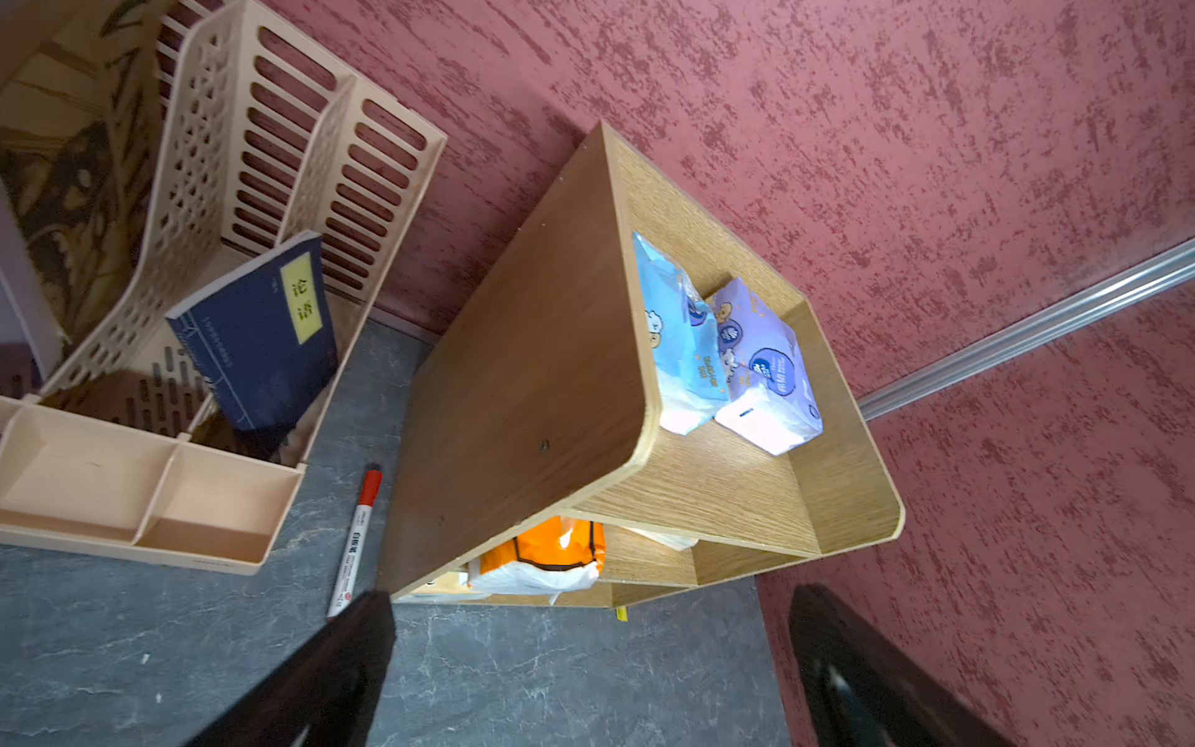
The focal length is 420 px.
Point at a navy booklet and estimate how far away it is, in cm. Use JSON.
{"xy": [251, 325], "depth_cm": 35.1}
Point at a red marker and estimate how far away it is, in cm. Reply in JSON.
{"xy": [350, 561], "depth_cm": 41.8}
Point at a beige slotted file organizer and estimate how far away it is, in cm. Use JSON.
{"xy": [172, 486], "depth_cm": 34.2}
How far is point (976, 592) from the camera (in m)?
0.648
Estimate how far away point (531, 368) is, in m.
0.294
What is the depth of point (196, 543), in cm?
35.9
